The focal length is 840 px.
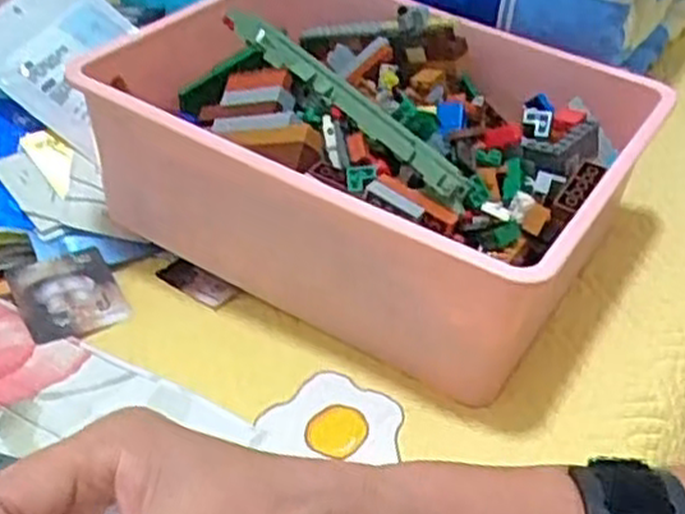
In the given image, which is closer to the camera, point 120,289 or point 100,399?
point 100,399

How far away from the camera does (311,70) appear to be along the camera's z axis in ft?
1.648

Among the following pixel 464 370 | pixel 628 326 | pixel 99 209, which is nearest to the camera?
pixel 464 370

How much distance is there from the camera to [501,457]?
433mm

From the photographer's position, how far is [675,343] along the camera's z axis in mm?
500

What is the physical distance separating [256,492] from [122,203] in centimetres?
32.8

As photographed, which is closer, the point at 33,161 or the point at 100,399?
the point at 100,399

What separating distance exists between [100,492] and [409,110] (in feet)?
0.990

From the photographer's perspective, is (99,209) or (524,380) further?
(99,209)

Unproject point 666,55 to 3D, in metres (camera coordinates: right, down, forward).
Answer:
(0.317, -0.197, 0.824)

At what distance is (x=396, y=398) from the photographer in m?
0.464

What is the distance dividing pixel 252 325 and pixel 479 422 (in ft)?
0.484

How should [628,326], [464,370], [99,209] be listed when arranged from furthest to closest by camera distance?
[99,209] > [628,326] > [464,370]

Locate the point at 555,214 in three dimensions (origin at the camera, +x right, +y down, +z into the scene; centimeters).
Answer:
(11.7, -2.4, 46.3)

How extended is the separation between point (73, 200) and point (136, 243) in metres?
0.051

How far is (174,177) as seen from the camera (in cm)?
49.0

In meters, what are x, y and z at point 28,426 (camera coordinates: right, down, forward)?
(-0.164, 0.089, 0.443)

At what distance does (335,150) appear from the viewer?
48.2 cm

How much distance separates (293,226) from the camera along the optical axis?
45.9 centimetres

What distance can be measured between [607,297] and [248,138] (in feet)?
0.809

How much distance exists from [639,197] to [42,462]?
1.552ft

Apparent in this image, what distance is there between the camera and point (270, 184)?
44.3cm

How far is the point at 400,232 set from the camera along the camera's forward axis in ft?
1.349
